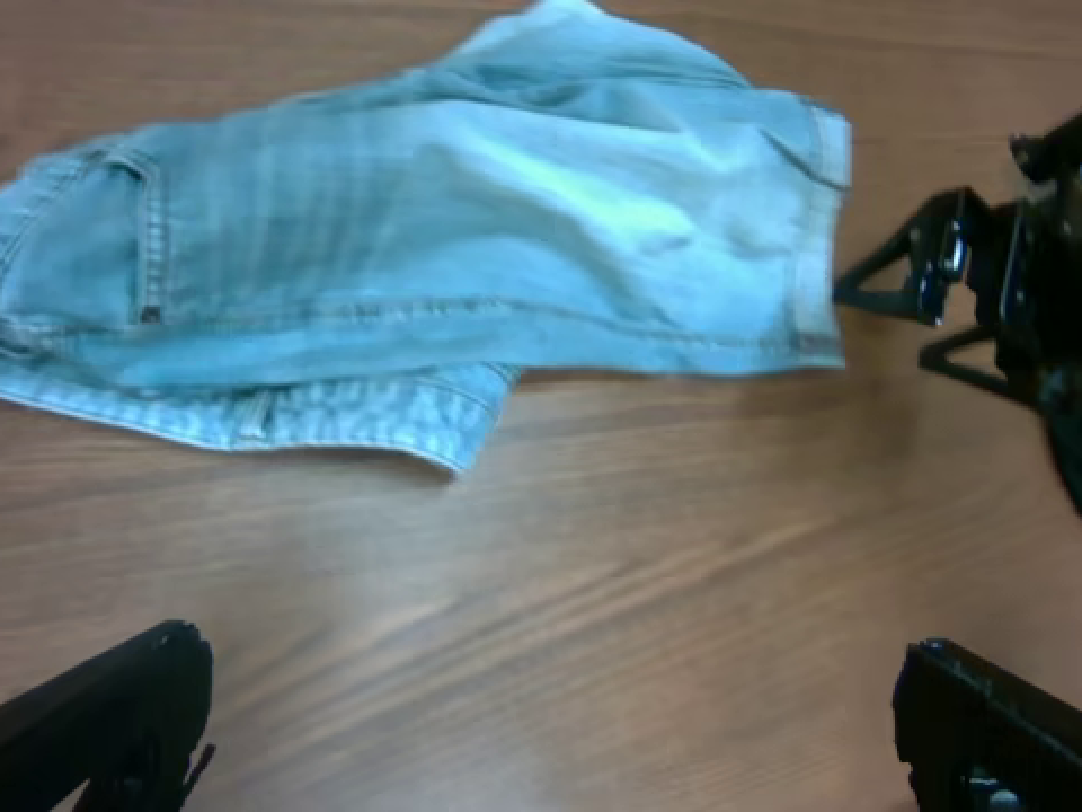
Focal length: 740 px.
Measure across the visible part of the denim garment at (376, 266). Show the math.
Physical size: about 20.1 cm
Edge pixels: (329, 93), (429, 459)
Size in pixels = sqrt((429 - 329)^2 + (459 - 93)^2) = 379 px
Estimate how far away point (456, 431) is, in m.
0.37
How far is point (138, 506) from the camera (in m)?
0.37
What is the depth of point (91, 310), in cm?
30.7
